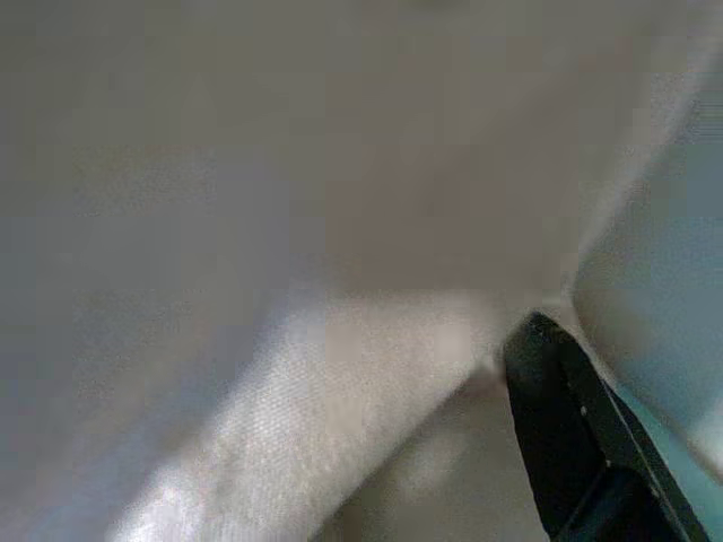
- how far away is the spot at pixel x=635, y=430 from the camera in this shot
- 77 mm
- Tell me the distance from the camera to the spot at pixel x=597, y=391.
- 78 mm
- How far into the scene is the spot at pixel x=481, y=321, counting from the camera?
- 82 mm
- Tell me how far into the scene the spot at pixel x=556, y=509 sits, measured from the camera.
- 72 mm
